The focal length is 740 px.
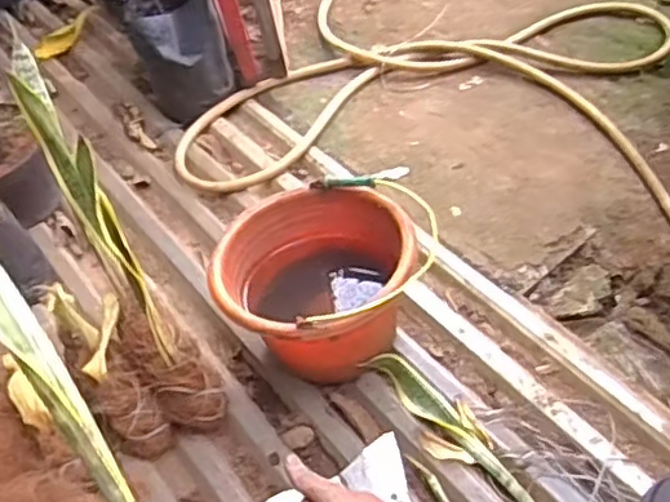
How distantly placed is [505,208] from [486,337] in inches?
10.89

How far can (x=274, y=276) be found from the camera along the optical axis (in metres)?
1.095

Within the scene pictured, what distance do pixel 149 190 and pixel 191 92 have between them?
237 mm

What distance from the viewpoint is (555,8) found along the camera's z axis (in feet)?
5.927

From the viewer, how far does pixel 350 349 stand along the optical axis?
1116mm

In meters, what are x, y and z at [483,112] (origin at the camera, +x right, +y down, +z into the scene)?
(0.306, -0.280, 1.514)

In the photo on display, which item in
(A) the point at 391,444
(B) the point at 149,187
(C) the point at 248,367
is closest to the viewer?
(A) the point at 391,444

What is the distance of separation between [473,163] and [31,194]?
814mm

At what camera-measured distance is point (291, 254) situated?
3.634 feet

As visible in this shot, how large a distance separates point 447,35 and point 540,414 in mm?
1029

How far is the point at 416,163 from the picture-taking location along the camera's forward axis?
55.04 inches

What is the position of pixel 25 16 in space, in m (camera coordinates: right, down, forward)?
(-0.792, -0.602, 2.075)

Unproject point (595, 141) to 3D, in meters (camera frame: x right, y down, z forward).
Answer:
(0.495, -0.207, 1.378)

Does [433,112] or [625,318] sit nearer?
[625,318]

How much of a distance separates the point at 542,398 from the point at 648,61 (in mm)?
860

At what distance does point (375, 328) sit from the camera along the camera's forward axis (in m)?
1.139

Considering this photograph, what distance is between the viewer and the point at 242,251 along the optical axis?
1.074 meters

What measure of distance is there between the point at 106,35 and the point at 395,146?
33.96 inches

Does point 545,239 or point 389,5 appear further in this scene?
point 389,5

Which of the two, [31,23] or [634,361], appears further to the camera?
[31,23]

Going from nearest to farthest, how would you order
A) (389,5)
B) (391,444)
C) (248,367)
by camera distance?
1. (391,444)
2. (248,367)
3. (389,5)

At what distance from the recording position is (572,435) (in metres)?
0.959

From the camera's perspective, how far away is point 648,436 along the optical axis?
0.934 metres
